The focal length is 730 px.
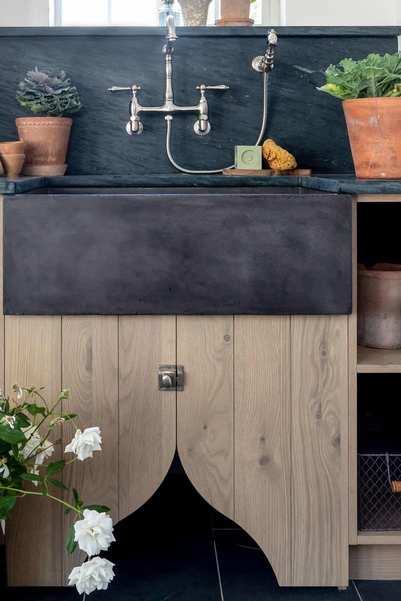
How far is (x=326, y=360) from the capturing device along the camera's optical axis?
156 cm

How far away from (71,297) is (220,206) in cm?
36

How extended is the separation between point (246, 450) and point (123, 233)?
1.71 ft

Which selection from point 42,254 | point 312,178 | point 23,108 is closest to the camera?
point 42,254

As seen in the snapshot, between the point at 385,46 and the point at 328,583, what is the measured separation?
150 cm

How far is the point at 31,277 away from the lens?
148cm

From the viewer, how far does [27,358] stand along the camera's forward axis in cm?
153

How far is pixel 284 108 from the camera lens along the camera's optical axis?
2.18 meters

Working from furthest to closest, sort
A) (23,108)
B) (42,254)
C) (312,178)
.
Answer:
1. (23,108)
2. (312,178)
3. (42,254)

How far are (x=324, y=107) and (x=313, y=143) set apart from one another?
0.11m

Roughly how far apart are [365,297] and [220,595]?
2.38ft

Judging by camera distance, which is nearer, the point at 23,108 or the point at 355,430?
the point at 355,430

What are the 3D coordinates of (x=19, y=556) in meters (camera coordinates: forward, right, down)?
(1.58, -0.38, 0.53)

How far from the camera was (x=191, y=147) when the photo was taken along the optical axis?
2186 millimetres

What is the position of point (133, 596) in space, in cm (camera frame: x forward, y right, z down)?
(161, -14, 62)

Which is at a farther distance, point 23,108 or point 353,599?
point 23,108

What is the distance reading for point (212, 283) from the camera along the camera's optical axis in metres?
1.50

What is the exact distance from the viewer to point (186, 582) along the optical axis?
65.8 inches

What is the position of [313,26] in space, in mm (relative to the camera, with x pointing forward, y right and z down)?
(2163, 349, -839)

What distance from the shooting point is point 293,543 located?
5.30 ft

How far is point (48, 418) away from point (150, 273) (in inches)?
15.2

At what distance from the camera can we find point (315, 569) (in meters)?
1.63

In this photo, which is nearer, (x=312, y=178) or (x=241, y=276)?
(x=241, y=276)
